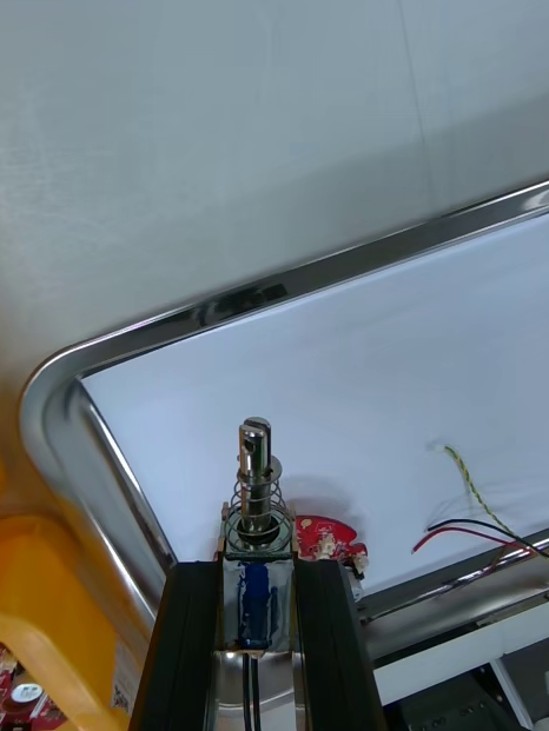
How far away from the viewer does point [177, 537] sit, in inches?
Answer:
That's 10.1 in.
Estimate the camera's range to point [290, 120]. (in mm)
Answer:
Roughly 192 mm.
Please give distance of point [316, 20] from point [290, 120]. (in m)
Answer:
It comes to 0.037 m.
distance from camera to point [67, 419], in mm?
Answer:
I'd estimate 203 mm.
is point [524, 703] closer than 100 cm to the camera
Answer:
yes
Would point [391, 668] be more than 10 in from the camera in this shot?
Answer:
yes
